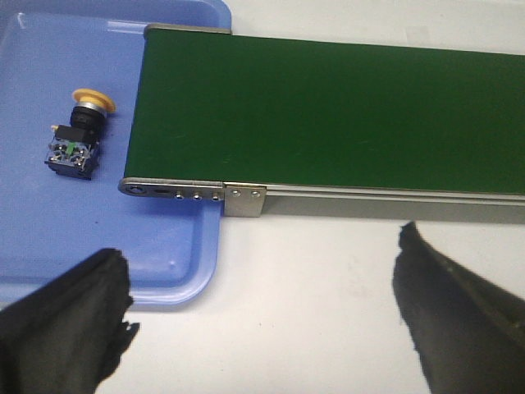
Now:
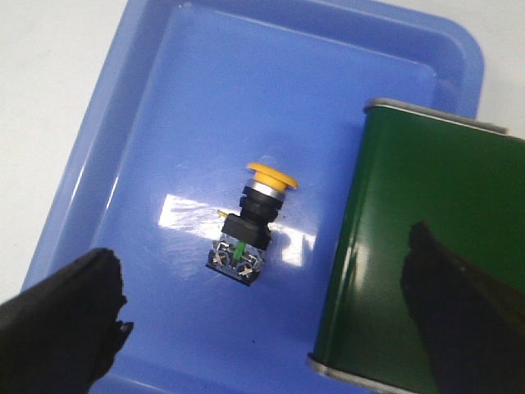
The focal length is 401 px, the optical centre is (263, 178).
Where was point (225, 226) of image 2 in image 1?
[57, 133]
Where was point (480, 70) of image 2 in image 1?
[228, 17]
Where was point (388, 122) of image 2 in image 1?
[157, 37]
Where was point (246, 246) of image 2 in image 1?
[76, 144]
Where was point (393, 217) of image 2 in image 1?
[168, 88]
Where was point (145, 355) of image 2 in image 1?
[4, 251]
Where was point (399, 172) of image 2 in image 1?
[169, 63]
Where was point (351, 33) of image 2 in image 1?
[143, 12]
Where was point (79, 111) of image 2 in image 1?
out of view
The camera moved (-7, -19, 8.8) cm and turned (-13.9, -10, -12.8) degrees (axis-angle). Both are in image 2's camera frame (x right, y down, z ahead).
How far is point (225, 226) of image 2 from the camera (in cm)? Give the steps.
In image 1: (57, 133)
Lens distortion: small
With the camera's turn undone = (57, 133) rotated by (13.9, 10, 12.8) degrees = (153, -1)
Parallax in y = -1 - 226 = -227 px
Pixels from centre = -1 - 178 = -179 px
Depth = (focal length * move down - pixels from centre * move ahead) / parallax = (401 * (-19) - (-179) * 8.8) / (-227) = (-7619 - (-1575.2)) / (-227) = -6043.8 / (-227) = 26.6 cm
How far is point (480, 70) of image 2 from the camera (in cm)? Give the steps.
In image 1: (228, 17)
Lens distortion: small
With the camera's turn undone = (228, 17) rotated by (13.9, 10, 12.8) degrees = (352, -109)
Parallax in y = -109 - 70 = -179 px
Pixels from centre = -109 - 178 = -287 px
Depth = (focal length * move down - pixels from centre * move ahead) / parallax = (401 * (-19) - (-287) * 8.8) / (-179) = (-7619 - (-2525.6)) / (-179) = -5093.4 / (-179) = 28.5 cm
